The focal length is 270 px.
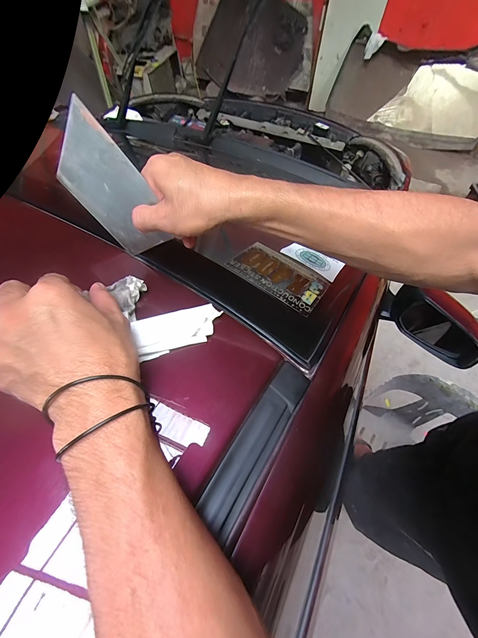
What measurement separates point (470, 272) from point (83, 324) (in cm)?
32.3

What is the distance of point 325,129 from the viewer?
1.349 metres

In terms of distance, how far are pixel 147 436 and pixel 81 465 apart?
3.9 centimetres

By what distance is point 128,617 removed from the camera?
0.135 m

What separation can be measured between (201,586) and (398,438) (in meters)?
1.258

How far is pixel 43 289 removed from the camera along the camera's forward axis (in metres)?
0.188

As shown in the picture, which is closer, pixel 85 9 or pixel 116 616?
pixel 116 616

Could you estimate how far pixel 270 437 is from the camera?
0.254m

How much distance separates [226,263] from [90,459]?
0.909 feet

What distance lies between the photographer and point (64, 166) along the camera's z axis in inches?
11.34

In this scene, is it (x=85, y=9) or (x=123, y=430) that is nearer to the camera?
(x=123, y=430)

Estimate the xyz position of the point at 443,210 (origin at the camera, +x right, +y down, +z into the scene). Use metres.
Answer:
(0.172, -0.091, 0.229)

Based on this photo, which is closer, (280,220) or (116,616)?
(116,616)

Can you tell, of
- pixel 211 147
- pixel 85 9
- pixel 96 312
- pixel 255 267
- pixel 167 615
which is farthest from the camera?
pixel 85 9

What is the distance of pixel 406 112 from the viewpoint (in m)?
2.117

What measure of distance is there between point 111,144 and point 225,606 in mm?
355

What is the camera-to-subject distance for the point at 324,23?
1.875 metres

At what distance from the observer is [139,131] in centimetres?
108.1

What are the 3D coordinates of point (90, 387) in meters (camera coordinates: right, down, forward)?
(-0.097, 0.045, 0.178)

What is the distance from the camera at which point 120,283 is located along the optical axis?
0.297m

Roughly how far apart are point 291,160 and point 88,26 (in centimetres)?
158.8

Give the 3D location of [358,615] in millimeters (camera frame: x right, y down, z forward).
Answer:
(513, 1271, 1170)

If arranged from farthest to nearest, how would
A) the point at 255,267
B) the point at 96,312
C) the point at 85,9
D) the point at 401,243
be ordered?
the point at 85,9
the point at 255,267
the point at 401,243
the point at 96,312
